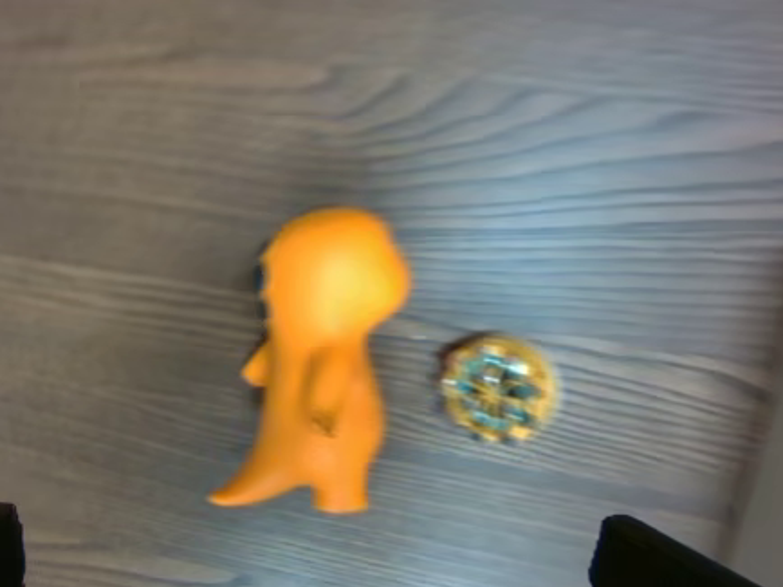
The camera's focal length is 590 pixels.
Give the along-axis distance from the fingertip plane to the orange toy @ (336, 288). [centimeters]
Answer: 16.5
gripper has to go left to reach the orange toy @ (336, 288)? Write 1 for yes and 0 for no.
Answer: 0
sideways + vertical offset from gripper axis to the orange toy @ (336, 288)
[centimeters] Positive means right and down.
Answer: (1.1, 2.5)
